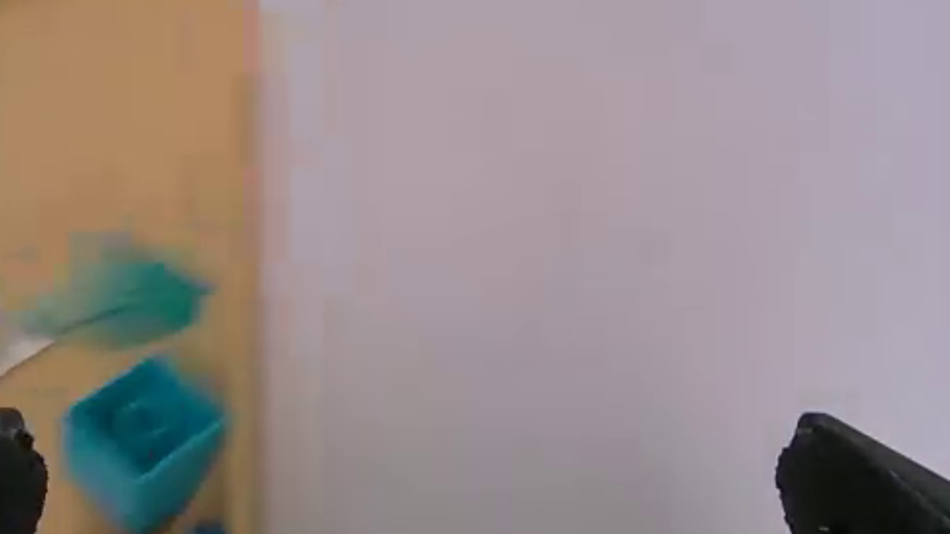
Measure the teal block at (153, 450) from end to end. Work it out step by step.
Physical span ≈ 3.9 cm
Edges: (99, 387), (193, 495)
Span in the image = √((193 − 99)² + (495 − 387)²) = 143 px
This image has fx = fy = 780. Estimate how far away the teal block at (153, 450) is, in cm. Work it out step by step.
Distance from the camera = focal length × physical span ÷ span in the image = 780 × 3.9 ÷ 143 = 21.3 cm
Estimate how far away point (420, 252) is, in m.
0.230
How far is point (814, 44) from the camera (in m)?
0.221
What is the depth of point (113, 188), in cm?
26.4
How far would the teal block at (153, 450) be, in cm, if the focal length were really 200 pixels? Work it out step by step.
Distance from the camera = focal length × physical span ÷ span in the image = 200 × 3.9 ÷ 143 = 5.5 cm
